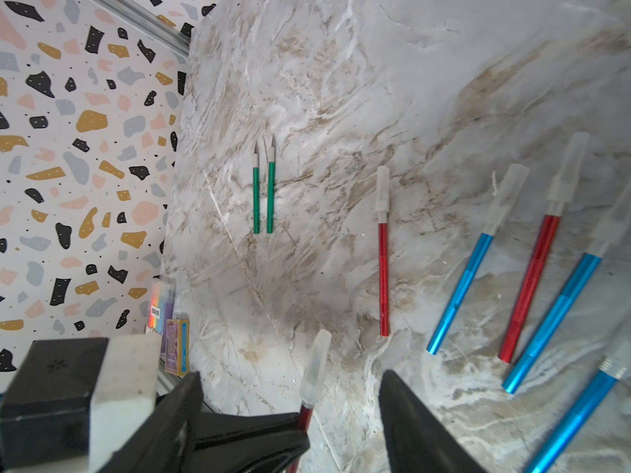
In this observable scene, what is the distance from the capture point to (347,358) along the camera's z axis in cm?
26.8

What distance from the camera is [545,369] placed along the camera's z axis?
0.600ft

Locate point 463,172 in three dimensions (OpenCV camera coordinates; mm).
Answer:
(116, -48, 224)

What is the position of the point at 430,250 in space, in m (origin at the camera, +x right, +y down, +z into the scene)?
(0.094, 0.011, 0.232)

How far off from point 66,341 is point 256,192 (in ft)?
0.997

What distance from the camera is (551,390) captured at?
0.592ft

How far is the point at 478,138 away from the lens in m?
0.220

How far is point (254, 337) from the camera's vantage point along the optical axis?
14.04 inches

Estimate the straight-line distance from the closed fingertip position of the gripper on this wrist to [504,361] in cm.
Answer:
16.6

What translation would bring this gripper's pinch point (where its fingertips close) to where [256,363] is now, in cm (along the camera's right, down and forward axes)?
(-7.2, 10.9, 25.5)

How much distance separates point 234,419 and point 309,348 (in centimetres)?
15.1

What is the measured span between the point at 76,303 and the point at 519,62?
0.775 meters

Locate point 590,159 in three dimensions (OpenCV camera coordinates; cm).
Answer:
(16.9, -4.4, 18.2)

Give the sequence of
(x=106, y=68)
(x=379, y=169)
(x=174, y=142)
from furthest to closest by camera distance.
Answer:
(x=174, y=142) → (x=106, y=68) → (x=379, y=169)

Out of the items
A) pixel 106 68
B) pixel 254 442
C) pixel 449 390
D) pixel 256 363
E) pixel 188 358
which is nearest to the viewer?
pixel 254 442

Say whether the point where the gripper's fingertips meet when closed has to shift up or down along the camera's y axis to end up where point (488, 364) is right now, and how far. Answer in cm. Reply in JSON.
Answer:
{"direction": "down", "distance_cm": 3.4}

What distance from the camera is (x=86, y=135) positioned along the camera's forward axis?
1.709ft

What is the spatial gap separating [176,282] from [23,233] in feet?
0.972

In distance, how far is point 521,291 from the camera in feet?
0.622

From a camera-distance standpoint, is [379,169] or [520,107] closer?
[520,107]

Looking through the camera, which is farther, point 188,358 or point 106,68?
point 106,68

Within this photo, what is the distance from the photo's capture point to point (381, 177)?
25.6 cm

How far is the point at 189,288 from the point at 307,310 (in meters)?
0.297

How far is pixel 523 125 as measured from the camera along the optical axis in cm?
20.4

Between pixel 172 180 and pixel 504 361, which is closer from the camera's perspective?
pixel 504 361

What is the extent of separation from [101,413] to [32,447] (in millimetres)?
22

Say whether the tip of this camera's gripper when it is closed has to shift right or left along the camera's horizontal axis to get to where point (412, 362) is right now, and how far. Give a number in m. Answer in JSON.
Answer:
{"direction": "right", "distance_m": 0.088}
